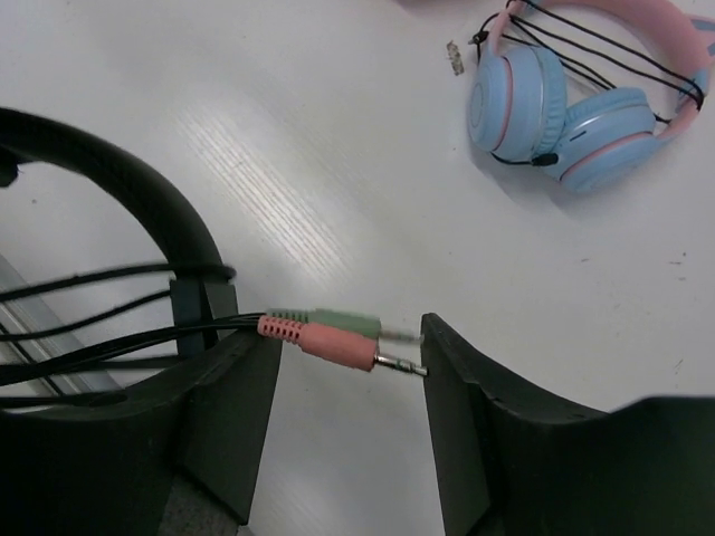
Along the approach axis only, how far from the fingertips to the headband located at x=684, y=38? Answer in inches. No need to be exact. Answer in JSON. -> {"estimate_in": 12}
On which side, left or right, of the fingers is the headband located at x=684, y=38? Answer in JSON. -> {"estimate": "right"}
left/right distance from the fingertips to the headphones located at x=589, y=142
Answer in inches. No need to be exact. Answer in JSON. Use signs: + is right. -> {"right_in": 6}
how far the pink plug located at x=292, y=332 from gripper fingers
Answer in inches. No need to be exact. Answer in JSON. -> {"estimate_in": 1}
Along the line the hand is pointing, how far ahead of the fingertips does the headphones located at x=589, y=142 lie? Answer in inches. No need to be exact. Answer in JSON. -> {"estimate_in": 7}
